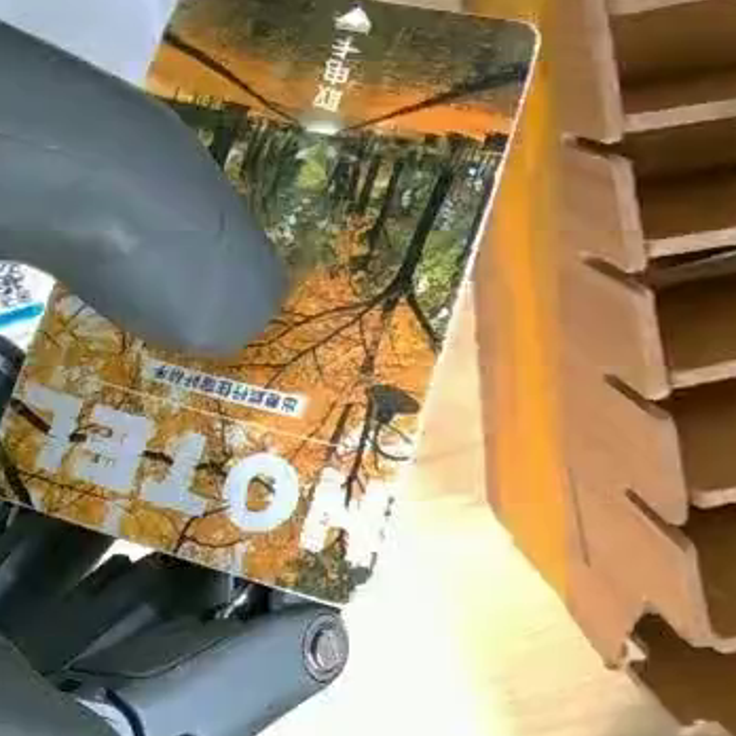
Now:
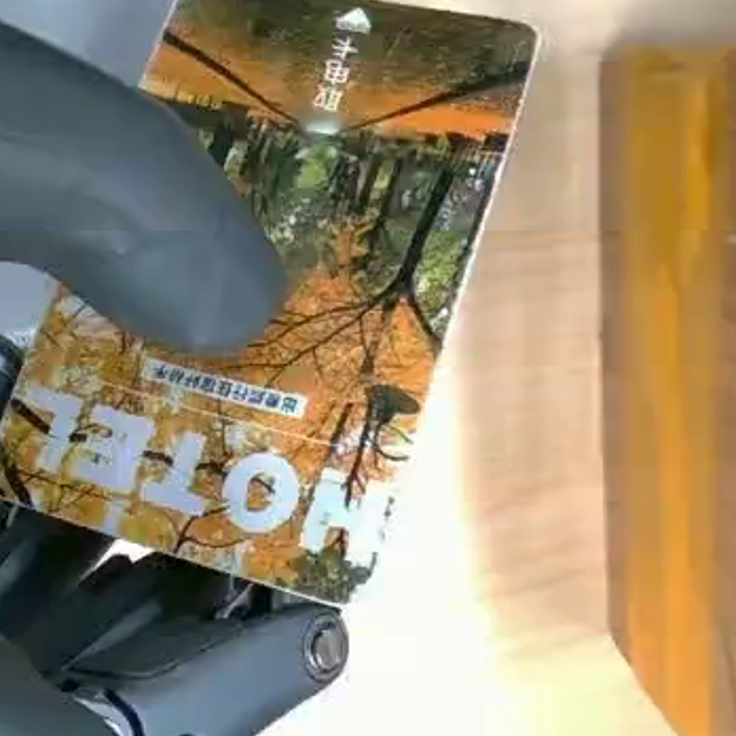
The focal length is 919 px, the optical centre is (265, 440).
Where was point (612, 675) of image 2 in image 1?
[492, 539]
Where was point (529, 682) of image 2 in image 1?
[420, 547]
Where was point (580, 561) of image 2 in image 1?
[460, 437]
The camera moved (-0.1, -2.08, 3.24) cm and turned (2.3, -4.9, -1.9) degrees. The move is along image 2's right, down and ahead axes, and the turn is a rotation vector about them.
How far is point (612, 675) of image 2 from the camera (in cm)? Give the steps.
Match in image 1: (492, 539)
Lens distortion: small
Corrected for the turn = (492, 539) rotated by (-2.3, 4.9, 1.9) degrees = (575, 589)
Parallax in y = 589 − 675 = -86 px
Pixels from centre = 589 − 440 = 149 px
Depth = (focal length × move down − pixels from centre × move ahead) ÷ parallax = (919 × (-2.08) − 149 × 3.24) ÷ (-86) = (-1911.52 − 482.76) ÷ (-86) = -2394.28 ÷ (-86) = 27.8 cm
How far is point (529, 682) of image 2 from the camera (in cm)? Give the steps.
Match in image 1: (420, 547)
Lens distortion: small
Corrected for the turn = (420, 547) rotated by (-2.3, 4.9, 1.9) degrees = (499, 593)
Parallax in y = 593 − 682 = -89 px
Pixels from centre = 593 − 440 = 153 px
Depth = (focal length × move down − pixels from centre × move ahead) ÷ parallax = (919 × (-2.08) − 153 × 3.24) ÷ (-89) = (-1911.52 − 495.72) ÷ (-89) = -2407.24 ÷ (-89) = 27.0 cm
